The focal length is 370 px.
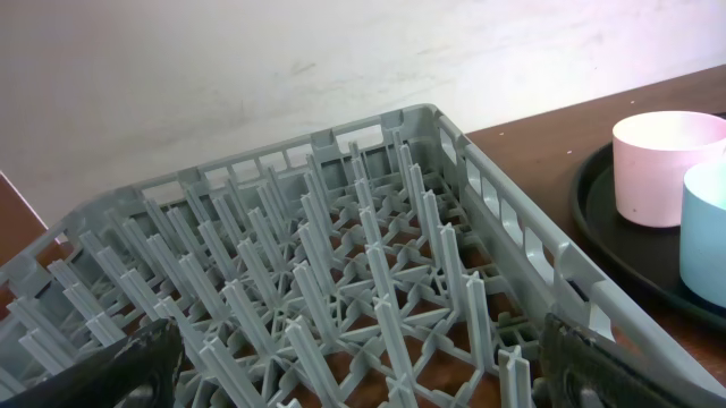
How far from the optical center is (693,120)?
309mm

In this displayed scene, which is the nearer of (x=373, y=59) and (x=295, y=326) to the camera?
(x=295, y=326)

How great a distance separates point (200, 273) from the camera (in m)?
0.325

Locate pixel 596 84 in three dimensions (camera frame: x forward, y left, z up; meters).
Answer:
(0.596, -0.380, 0.198)

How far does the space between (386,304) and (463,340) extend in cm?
9.2

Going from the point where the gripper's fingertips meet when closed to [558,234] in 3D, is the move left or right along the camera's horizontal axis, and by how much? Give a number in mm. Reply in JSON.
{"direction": "right", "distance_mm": 113}

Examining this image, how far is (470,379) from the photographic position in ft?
0.786

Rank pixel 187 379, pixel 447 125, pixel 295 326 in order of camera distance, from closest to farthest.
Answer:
1. pixel 295 326
2. pixel 187 379
3. pixel 447 125

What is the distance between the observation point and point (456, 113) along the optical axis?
0.603 meters

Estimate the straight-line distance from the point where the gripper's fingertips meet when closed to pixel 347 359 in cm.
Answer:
21.2

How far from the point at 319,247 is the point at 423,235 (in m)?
0.108

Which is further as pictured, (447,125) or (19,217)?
(19,217)

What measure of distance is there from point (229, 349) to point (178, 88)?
414mm

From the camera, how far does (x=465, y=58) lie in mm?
561

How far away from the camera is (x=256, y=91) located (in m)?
0.561

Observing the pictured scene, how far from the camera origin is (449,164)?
43.2 cm

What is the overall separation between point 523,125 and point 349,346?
47.0 cm

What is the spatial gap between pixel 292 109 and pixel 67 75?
1.063ft

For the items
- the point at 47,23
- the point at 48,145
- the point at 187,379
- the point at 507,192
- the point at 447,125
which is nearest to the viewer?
the point at 507,192

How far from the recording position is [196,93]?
1.825 ft

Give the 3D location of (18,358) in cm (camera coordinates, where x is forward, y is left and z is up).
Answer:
(33.4, 31.6, -14.1)

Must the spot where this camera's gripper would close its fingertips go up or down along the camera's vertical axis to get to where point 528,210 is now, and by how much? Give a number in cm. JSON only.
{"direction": "up", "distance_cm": 3.0}

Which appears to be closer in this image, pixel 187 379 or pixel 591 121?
pixel 187 379

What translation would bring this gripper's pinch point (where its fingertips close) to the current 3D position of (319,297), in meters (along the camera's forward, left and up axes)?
(0.182, 0.032, -0.036)

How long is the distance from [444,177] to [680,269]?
0.249 m

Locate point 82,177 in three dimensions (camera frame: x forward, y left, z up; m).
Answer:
(0.605, 0.467, 0.046)

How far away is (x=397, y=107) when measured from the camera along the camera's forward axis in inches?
23.23
